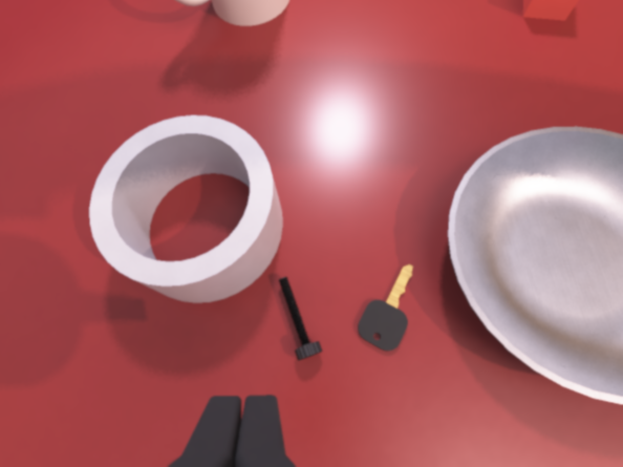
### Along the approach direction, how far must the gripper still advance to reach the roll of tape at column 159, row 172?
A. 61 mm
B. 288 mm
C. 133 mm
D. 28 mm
C

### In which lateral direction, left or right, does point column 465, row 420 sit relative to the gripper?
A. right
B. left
A

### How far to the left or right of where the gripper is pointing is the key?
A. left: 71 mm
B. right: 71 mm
B

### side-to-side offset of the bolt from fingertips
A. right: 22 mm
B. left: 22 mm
A

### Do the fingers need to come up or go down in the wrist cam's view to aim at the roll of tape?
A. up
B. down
A

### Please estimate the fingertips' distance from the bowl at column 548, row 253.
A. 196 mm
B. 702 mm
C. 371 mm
A

